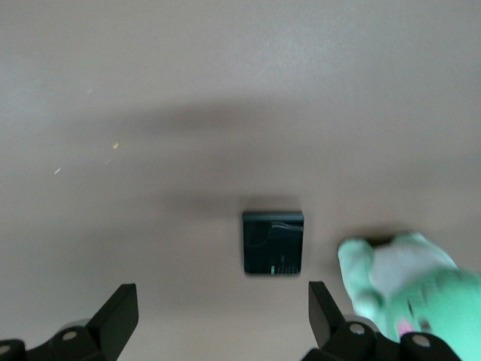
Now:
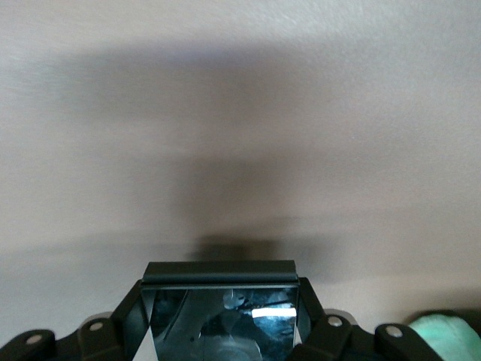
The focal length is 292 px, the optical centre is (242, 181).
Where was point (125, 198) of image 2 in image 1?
[208, 177]
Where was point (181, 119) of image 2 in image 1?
[237, 142]
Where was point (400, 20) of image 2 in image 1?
[322, 106]
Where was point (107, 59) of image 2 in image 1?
[209, 118]
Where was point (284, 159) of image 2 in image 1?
[280, 159]
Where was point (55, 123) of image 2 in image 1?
[182, 143]
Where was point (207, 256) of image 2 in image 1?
[243, 207]
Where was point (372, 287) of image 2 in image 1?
[323, 224]
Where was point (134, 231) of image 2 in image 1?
[209, 194]
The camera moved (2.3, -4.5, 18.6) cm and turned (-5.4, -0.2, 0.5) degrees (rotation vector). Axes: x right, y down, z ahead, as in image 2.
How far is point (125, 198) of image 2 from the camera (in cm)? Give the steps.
In image 1: (208, 177)
Lens distortion: small
Corrected for the turn = (208, 177) rotated by (5.4, 0.2, -0.5) degrees = (209, 150)
Parallax in x = 209 − 125 = 84 px
Pixels from centre = 209 − 242 = -33 px
Depth = (focal length × move right − pixels from centre × move ahead) / parallax = (292 × 2.3 − (-33) × 18.6) / 84 = (671.6 − (-613.8)) / 84 = 1285.4 / 84 = 15.3 cm
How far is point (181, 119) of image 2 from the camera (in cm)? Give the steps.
In image 1: (237, 142)
Lens distortion: small
Corrected for the turn = (237, 142) rotated by (5.4, 0.2, -0.5) degrees = (237, 114)
Parallax in x = 237 − 181 = 56 px
Pixels from centre = 237 − 242 = -5 px
Depth = (focal length × move right − pixels from centre × move ahead) / parallax = (292 × 2.3 − (-5) × 18.6) / 56 = (671.6 − (-93)) / 56 = 764.6 / 56 = 13.7 cm
